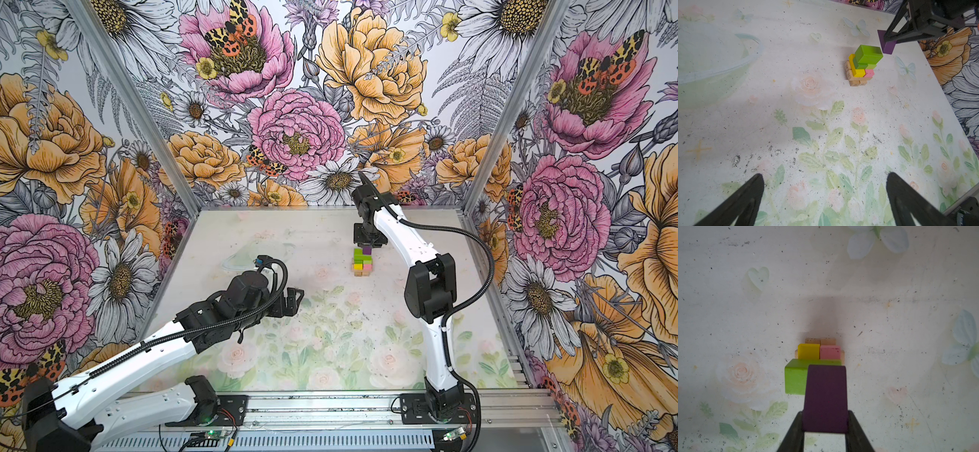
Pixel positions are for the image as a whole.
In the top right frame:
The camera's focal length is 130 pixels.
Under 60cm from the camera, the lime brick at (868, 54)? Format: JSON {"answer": true}
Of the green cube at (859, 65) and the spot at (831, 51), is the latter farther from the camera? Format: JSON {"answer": true}
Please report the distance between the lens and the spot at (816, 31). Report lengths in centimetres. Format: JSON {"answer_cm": 38.9}
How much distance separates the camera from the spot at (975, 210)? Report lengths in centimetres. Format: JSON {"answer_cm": 35.3}
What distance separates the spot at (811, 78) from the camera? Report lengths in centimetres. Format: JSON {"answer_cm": 33.1}
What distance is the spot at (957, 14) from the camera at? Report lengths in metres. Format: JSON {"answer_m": 0.183}
